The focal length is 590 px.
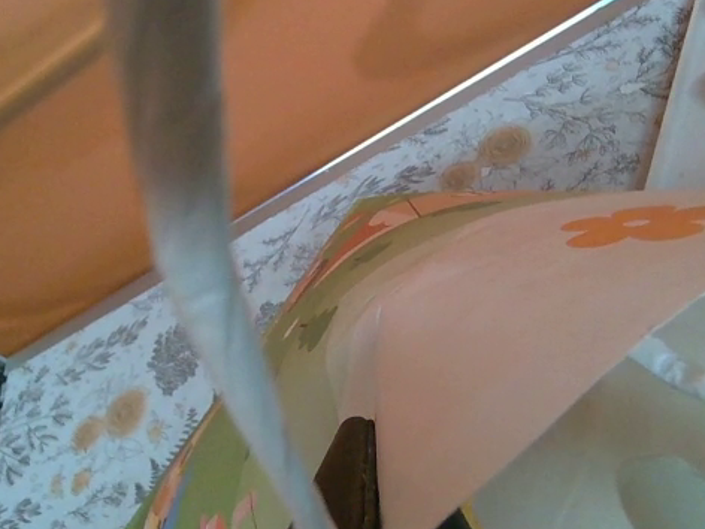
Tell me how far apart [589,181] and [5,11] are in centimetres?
39.5

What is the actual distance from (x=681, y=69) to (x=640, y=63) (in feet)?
0.116

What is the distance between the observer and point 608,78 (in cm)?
40.6

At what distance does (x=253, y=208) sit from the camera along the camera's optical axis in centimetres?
54.7

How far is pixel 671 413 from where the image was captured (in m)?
0.269

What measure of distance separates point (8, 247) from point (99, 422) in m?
0.179

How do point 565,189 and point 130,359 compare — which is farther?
point 130,359

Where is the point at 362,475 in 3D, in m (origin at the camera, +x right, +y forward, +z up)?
(0.001, 0.073, -0.026)

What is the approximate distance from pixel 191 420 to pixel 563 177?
1.032 ft

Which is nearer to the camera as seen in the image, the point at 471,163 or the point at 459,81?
the point at 471,163

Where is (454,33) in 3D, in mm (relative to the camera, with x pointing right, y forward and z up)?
(83, 464, 187)

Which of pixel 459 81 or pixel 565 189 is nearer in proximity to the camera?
pixel 565 189

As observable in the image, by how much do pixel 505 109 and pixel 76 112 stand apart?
326 mm

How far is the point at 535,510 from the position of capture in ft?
0.910

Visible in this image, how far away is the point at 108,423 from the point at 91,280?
0.527ft

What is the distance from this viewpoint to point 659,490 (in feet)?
0.868

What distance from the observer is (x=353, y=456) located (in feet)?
0.254

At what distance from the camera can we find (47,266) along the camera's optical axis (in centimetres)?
54.4

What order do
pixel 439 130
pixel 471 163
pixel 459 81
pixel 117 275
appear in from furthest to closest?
pixel 117 275 > pixel 459 81 > pixel 439 130 > pixel 471 163

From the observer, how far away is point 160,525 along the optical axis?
0.688ft

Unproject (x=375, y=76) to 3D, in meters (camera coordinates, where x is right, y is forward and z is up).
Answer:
(0.019, 0.477, 0.155)

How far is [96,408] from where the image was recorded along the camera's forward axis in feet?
1.595

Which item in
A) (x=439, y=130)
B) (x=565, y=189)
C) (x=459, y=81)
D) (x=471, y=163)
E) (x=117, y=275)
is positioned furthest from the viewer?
(x=117, y=275)
